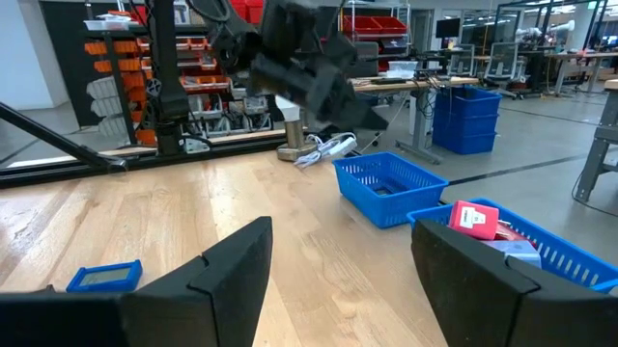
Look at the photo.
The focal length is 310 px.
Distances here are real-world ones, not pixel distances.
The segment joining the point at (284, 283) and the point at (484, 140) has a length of 10 ft.
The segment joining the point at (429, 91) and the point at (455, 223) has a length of 9 ft.
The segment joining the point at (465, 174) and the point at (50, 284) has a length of 9 ft.
